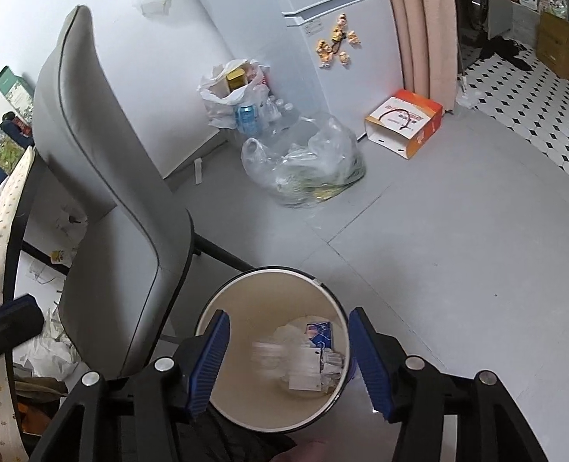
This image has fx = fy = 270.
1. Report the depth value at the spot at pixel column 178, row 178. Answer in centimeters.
126.3 centimeters
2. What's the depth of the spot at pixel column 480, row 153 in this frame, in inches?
30.7 inches
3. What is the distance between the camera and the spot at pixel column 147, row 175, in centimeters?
39.0 centimeters
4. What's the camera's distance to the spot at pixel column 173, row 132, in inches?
43.6 inches
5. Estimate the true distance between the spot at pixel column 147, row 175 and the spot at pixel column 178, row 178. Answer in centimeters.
94.6 centimeters
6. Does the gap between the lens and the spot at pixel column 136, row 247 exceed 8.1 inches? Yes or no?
yes
